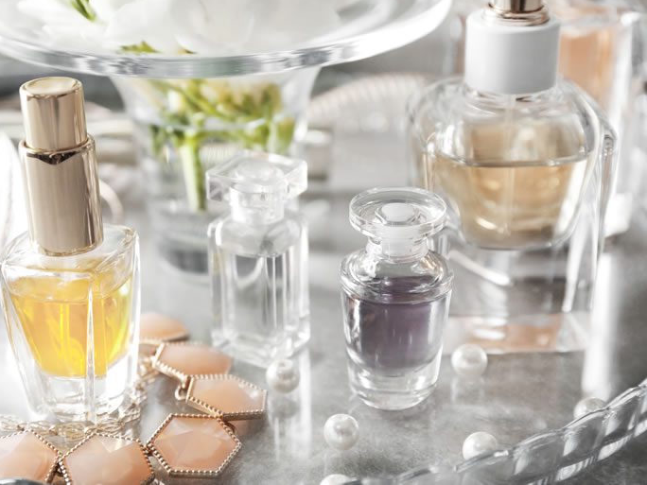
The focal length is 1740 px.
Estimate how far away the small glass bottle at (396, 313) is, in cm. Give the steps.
Edges: (396, 187), (396, 410)
Actual size ≈ 5.7 cm
Size in the image = 410 - 187 = 223 px
Distance = focal length · actual size / size in the image = 1740 · 5.7 / 223 = 44.5 cm
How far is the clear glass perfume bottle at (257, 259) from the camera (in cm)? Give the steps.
Edges: (257, 151), (261, 366)
Actual size ≈ 5.8 cm
Size in the image = √((261 - 257)² + (366 - 151)²) = 215 px
Distance = focal length · actual size / size in the image = 1740 · 5.8 / 215 = 46.9 cm
